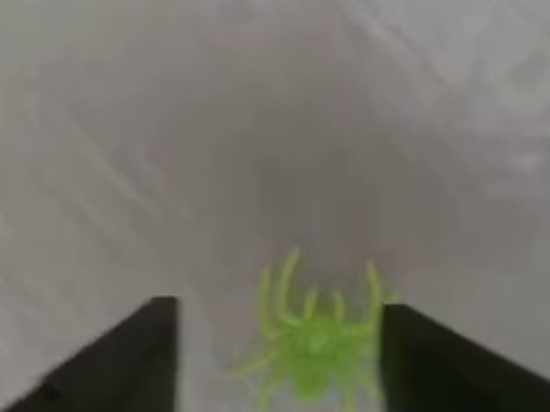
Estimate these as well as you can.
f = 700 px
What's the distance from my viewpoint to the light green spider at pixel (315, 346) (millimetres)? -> 119 millimetres
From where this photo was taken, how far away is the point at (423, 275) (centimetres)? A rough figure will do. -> 12 centimetres
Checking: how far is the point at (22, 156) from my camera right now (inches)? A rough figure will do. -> 5 inches
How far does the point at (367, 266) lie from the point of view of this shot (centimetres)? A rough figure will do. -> 12 centimetres
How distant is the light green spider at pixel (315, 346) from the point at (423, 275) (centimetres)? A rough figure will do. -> 2 centimetres
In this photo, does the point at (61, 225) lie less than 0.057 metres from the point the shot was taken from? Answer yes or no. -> no
